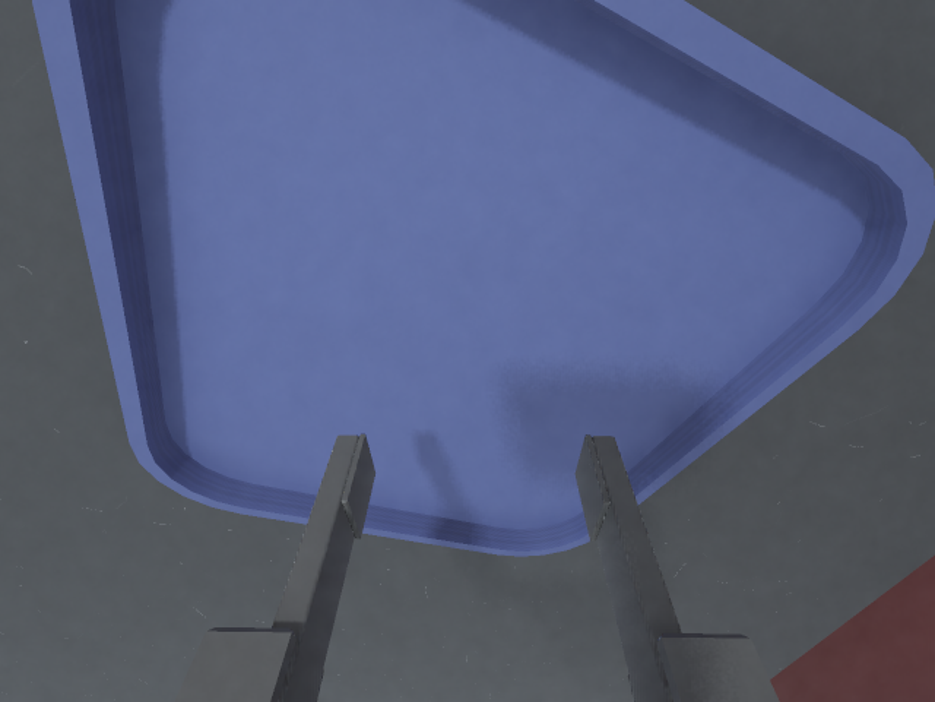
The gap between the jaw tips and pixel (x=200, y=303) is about 11.0 cm.
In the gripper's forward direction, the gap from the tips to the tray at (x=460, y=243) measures 4.2 cm.
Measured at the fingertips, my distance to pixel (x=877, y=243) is 14.3 cm.
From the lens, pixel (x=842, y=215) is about 12.5 cm away.
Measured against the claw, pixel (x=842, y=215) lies right.
